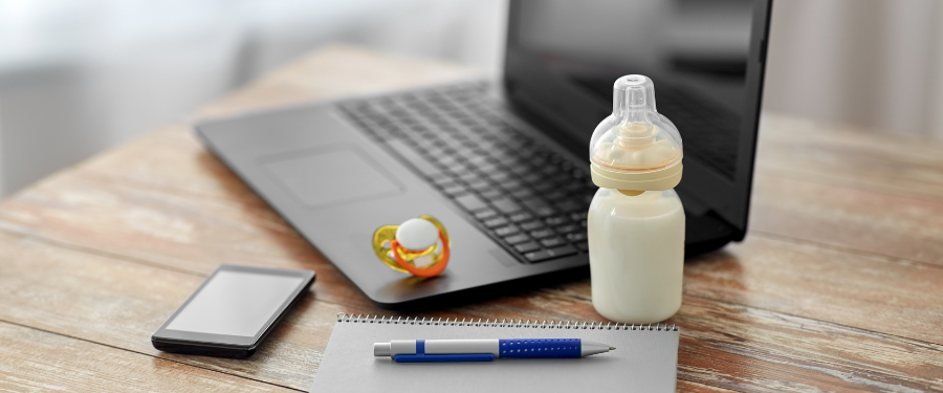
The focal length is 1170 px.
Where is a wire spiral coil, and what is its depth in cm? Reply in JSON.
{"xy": [504, 322], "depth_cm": 71.7}
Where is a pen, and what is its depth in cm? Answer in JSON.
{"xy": [486, 349], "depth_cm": 67.1}
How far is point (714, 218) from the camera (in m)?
0.814
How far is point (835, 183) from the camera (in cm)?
96.2
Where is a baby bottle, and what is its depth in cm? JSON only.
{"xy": [635, 210], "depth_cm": 68.2}
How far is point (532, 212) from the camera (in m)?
0.836
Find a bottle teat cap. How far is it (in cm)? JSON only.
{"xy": [635, 142], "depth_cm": 66.0}
